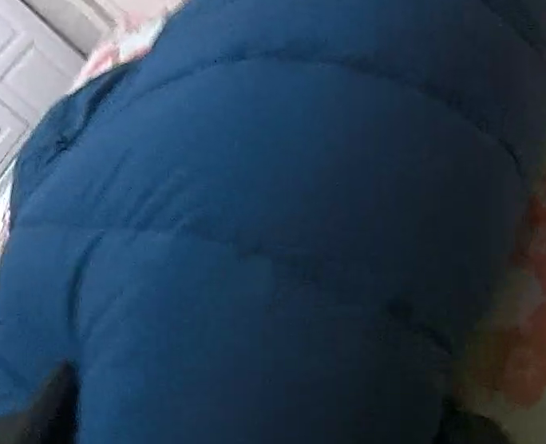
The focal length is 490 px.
Distance of the surface at 519,344 from camera < 4 inches? Return a boolean. Answer: false
If I drew a straight line from the surface at 456,131 to the surface at 389,281, how long would it be, in inches? Answer: 1.6
which is nearer, the surface at 54,436 or the surface at 457,385 Answer: surface at 54,436
Please report the distance between the lens and the surface at 461,192. In inches, please. Answer: 4.0
What is the depth value of the surface at 93,9, in inches? Answer: 73.0
Distance from the surface at 519,344 to the surface at 461,192, in inches? Answer: 2.6
